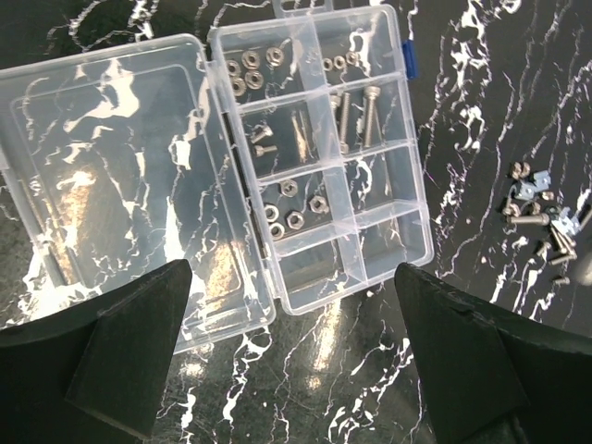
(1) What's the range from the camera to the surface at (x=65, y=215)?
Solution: 9 in
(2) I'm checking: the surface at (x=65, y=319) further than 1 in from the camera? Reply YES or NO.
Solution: YES
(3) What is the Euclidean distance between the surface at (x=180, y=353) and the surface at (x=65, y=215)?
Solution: 5 in
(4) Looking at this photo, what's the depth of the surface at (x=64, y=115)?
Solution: 9 in
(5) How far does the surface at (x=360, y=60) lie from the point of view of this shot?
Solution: 11 in
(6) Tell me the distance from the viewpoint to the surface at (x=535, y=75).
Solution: 14 in
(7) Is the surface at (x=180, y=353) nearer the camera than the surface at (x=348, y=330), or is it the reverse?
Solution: The surface at (x=180, y=353)
